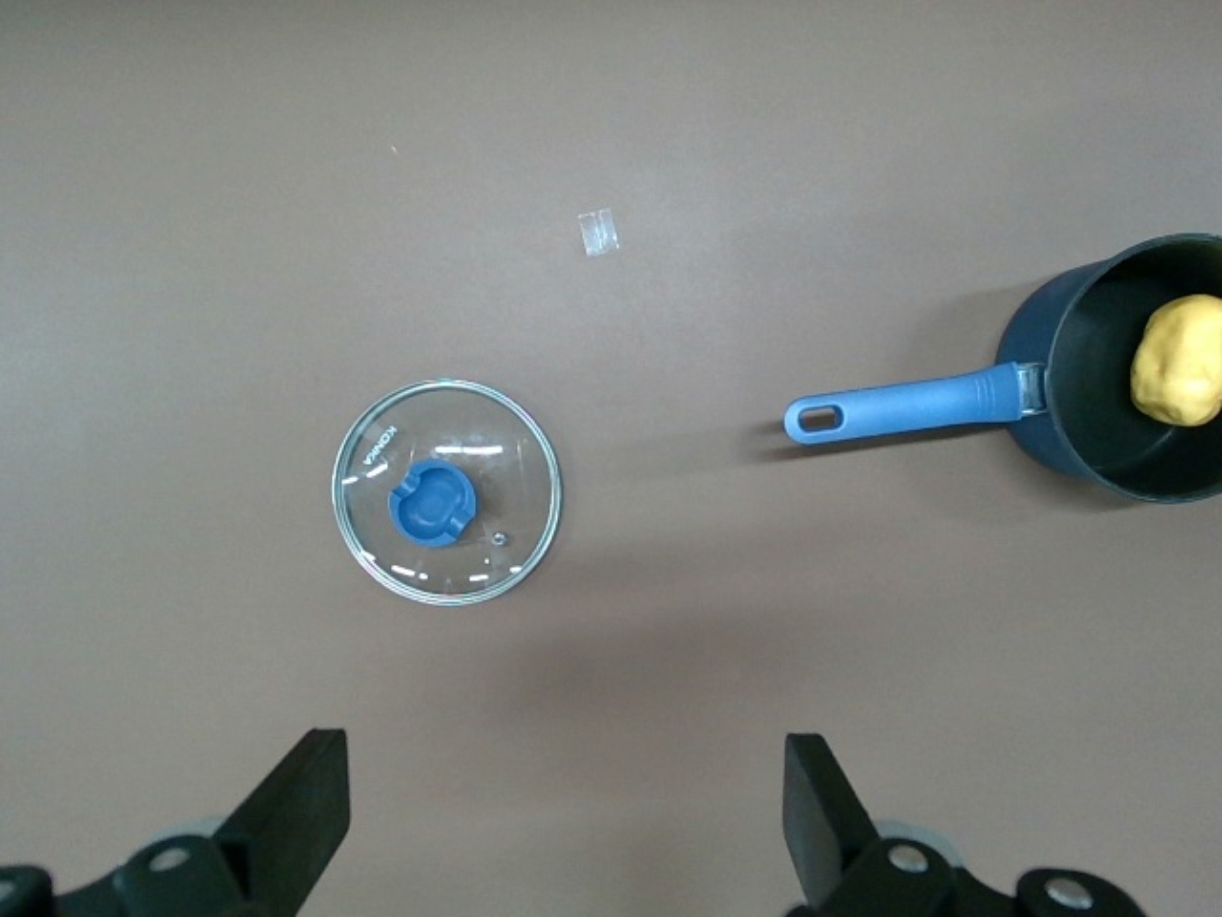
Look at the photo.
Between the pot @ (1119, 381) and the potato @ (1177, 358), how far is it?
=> The segment joining the potato @ (1177, 358) and the pot @ (1119, 381) has a length of 48 mm.
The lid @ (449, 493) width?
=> The width across the lid @ (449, 493) works out to 172 mm.
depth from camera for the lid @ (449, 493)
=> The image puts the lid @ (449, 493) at a depth of 515 mm.
